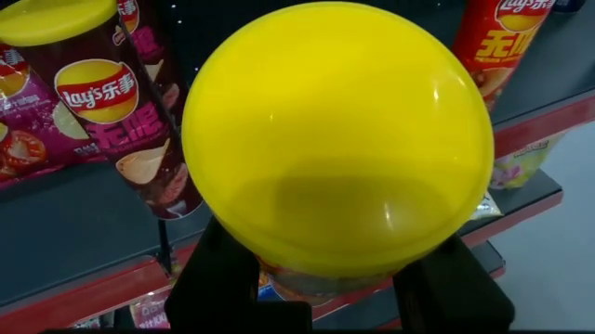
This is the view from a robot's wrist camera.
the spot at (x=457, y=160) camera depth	66 mm
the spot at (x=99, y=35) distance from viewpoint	182 mm
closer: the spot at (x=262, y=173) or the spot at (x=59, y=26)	the spot at (x=262, y=173)
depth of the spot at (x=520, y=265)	1129 mm
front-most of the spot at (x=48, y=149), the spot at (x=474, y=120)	the spot at (x=474, y=120)
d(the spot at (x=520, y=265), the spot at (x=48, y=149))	1416 mm
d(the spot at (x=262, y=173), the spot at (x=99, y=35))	183 mm
